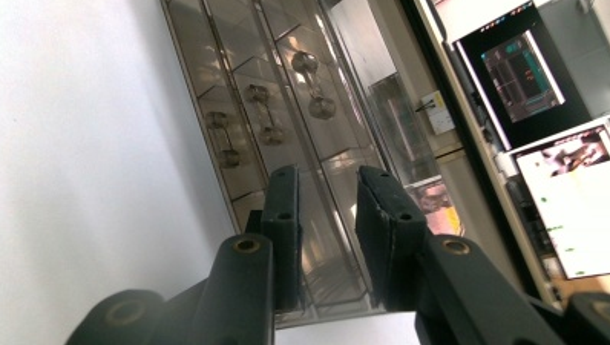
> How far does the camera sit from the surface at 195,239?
roughly 7.1 inches
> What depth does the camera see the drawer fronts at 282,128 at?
roughly 7.3 inches
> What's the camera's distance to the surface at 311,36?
roughly 6.9 inches
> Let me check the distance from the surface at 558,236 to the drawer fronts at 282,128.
roughly 72.7 inches
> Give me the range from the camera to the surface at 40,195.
roughly 5.2 inches
